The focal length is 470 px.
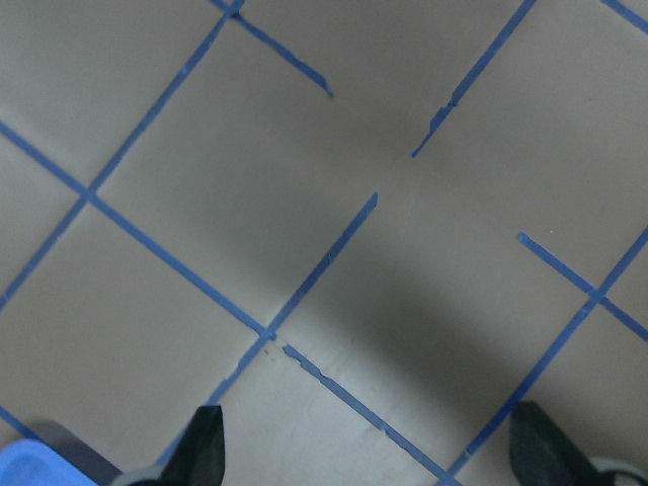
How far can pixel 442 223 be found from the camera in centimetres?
48.1

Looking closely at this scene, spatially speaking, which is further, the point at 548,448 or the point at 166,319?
the point at 166,319

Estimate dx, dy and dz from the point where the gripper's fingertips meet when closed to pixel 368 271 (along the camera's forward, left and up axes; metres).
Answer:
(0.323, -0.030, 0.030)

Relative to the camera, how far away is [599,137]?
1.568ft

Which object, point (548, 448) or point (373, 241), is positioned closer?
point (548, 448)

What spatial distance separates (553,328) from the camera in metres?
0.479

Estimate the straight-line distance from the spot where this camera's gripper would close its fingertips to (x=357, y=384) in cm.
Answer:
33.5

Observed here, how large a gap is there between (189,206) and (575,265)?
40.0cm

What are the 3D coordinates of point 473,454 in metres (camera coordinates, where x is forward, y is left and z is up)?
(0.481, -0.150, -0.215)

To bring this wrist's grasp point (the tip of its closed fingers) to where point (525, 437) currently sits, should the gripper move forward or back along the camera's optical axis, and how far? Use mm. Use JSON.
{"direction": "back", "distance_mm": 26}

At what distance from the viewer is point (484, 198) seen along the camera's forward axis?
1.576 ft

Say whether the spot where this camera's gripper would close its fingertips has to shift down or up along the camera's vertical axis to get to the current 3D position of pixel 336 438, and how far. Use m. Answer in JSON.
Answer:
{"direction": "down", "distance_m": 0.143}

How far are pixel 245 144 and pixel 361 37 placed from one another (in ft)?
0.532

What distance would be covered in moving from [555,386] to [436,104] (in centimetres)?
31.2

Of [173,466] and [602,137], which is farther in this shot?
[602,137]

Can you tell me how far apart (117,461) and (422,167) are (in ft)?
1.443

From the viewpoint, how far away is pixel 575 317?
478 mm

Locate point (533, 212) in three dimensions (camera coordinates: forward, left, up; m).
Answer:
(0.479, -0.210, 0.033)

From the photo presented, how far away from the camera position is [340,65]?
48.4 cm

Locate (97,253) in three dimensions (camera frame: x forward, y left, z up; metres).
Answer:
(0.489, 0.238, -0.009)

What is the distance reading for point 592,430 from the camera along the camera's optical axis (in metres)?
0.479

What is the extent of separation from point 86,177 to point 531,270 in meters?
0.469

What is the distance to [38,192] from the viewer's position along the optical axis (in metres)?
0.490

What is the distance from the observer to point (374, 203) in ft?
1.583

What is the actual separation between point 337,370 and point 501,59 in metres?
0.361
